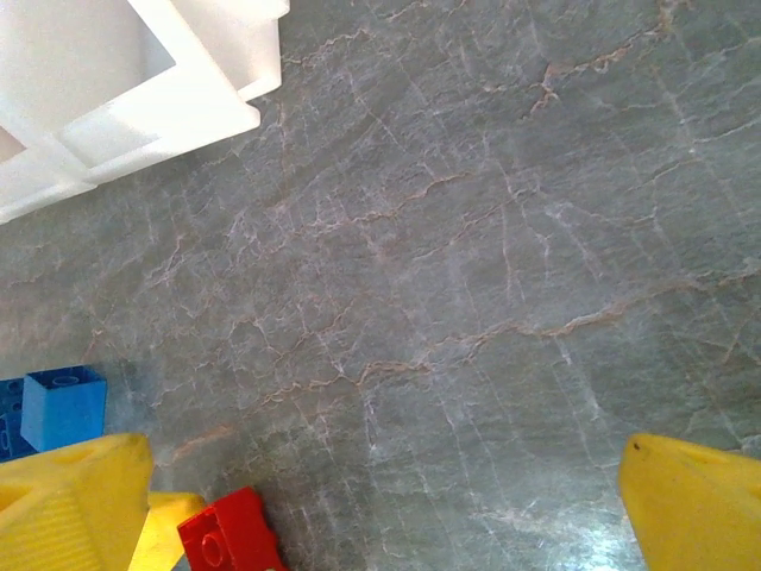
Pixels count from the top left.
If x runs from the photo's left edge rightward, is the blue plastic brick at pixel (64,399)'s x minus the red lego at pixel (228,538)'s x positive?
No

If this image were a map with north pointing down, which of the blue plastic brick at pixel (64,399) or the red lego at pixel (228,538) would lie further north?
The red lego

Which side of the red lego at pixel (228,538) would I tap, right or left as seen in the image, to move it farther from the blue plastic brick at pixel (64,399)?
Left

